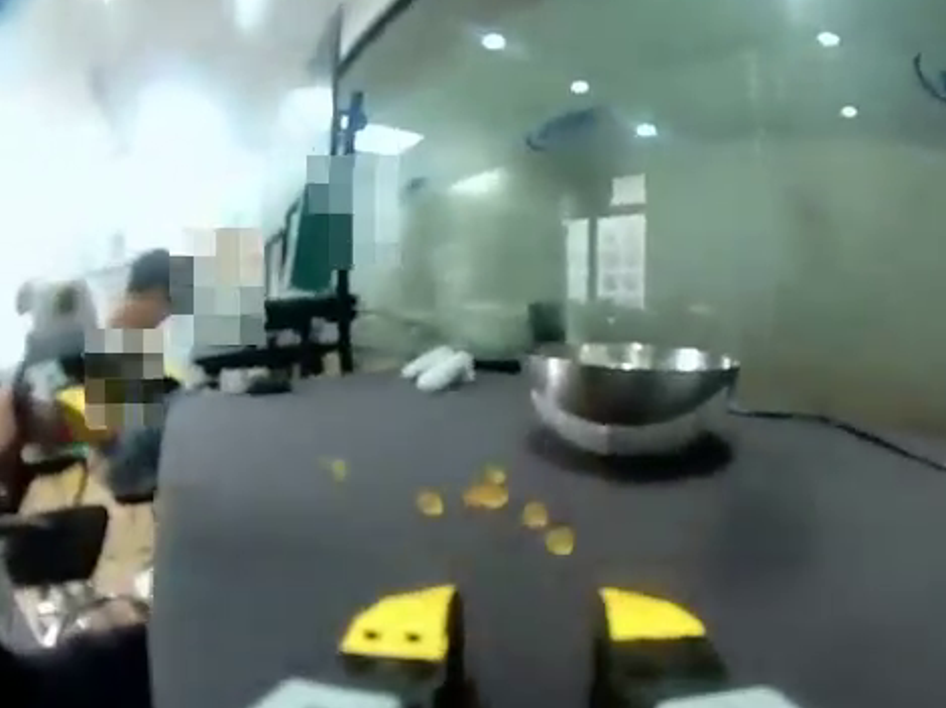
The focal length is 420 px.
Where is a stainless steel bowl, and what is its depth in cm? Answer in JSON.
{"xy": [622, 384], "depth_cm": 29.0}
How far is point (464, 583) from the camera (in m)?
0.196
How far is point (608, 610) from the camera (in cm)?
9.7
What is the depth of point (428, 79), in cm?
108.4
